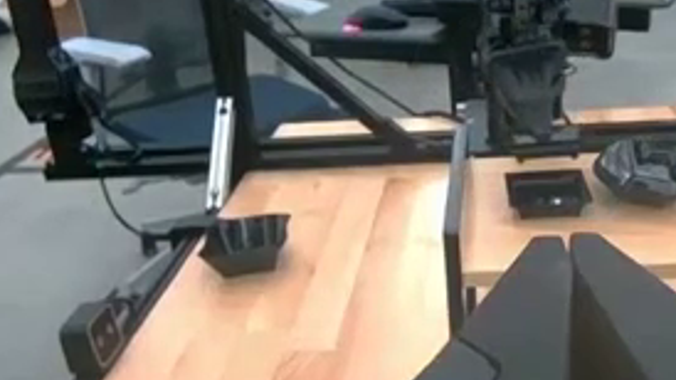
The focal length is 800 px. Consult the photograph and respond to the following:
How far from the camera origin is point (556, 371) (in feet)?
0.218

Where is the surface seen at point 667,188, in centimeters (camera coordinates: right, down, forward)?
(23.8, 0.0, 55.1)

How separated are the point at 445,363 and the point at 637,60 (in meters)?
4.027

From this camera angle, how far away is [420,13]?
1.492 meters

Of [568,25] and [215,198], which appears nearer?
[568,25]

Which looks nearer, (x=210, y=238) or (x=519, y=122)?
(x=519, y=122)

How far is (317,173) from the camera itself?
1090 millimetres

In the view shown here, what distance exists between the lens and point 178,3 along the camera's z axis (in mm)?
2329

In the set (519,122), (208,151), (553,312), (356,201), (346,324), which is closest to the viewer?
(553,312)

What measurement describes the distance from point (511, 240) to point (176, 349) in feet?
1.158

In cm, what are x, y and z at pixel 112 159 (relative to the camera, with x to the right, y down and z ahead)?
(-30.1, -4.5, 117.7)

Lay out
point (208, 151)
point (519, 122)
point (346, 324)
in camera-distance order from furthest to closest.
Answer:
point (208, 151)
point (346, 324)
point (519, 122)

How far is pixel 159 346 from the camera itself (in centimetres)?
77.6

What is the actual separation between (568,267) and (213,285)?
0.792 metres

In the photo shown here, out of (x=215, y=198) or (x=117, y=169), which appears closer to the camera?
(x=215, y=198)

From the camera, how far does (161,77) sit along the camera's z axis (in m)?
2.289

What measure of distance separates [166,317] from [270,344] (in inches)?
4.79

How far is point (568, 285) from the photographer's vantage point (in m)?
0.085

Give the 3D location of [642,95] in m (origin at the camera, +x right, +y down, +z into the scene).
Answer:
(1.326, -0.411, 3.318)

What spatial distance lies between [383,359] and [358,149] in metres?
0.443

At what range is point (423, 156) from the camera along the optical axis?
1071 mm

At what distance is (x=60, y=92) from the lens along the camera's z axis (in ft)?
3.645

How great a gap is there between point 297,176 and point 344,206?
127 mm
